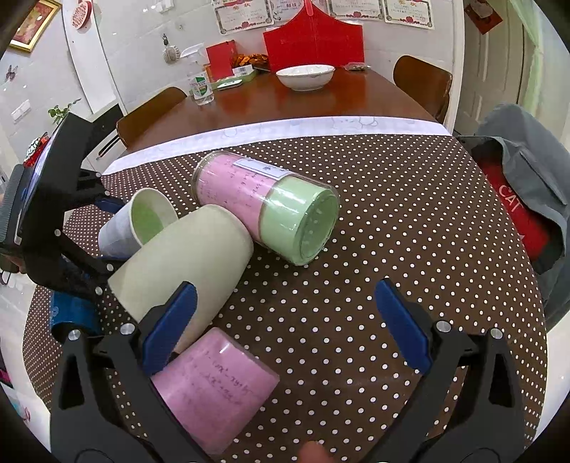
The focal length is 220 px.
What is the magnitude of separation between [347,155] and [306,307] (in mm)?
210

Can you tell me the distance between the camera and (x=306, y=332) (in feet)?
0.487

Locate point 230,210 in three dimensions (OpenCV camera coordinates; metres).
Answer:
(-0.045, -0.008, 0.175)

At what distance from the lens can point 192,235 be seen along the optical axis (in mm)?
142

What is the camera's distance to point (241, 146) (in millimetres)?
348

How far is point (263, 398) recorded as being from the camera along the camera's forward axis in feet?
0.327

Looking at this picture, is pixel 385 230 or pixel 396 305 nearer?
pixel 396 305

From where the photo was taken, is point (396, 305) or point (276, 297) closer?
point (396, 305)

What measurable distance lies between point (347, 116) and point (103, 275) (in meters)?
0.434

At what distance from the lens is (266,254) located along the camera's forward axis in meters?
0.201

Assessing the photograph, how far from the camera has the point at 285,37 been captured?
666mm

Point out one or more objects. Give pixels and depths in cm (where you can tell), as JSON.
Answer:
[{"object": "white bowl", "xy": [306, 76], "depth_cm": 47.5}, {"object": "brown polka-dot tablecloth", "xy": [409, 221], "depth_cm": 19.7}, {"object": "wooden dining table", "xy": [292, 103], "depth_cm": 45.8}, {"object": "pink cup", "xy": [213, 388], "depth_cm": 8.5}, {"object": "clear canister", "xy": [263, 206]}]

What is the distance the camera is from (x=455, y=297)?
13.7 cm

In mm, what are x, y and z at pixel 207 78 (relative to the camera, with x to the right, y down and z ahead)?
(-259, -464, 581)

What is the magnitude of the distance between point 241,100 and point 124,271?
1.896ft

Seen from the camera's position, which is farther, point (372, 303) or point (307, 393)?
point (372, 303)

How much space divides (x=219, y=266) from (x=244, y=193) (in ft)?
0.194

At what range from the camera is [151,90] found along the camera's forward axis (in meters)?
1.008
